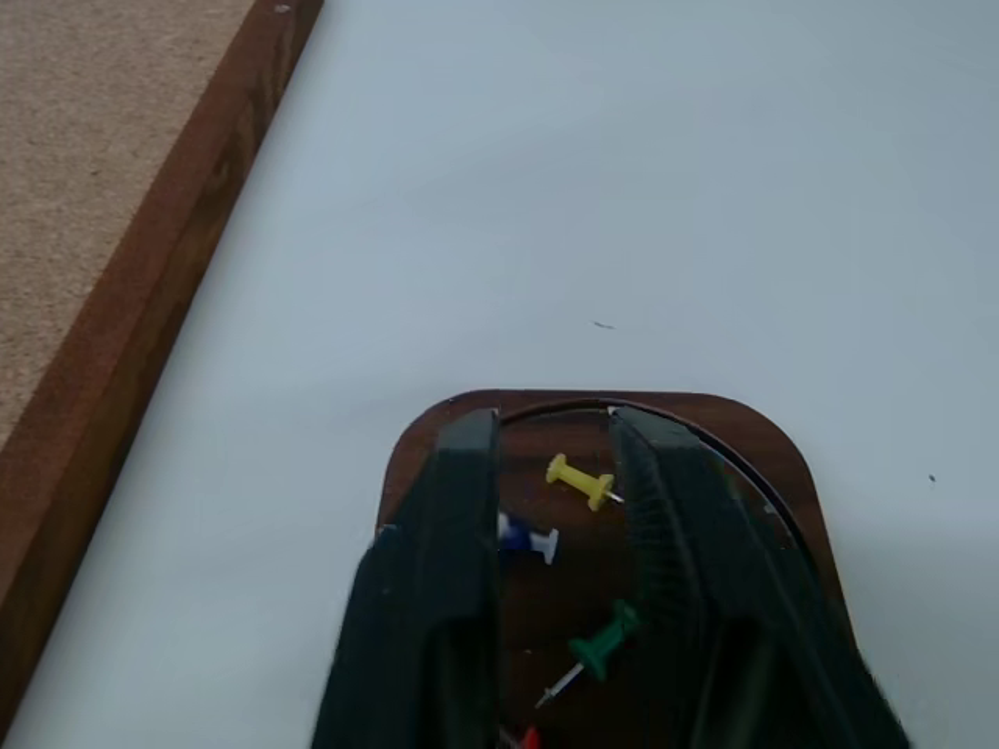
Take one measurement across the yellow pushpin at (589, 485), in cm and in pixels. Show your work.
Actual span ≈ 1.6 cm
Edge pixels: (551, 461), (616, 502)
Span in pixels = √((616 - 551)² + (502 - 461)²) = 77 px
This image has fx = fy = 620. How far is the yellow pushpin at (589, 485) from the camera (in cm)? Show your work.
Depth = focal length · actual span / span in pixels = 620 · 1.6 / 77 = 12.9 cm
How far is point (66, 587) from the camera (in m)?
0.128
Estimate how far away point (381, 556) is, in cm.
6.7
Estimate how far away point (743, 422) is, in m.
0.143
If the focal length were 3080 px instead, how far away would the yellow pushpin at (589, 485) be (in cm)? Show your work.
Depth = focal length · actual span / span in pixels = 3080 · 1.6 / 77 = 64.0 cm
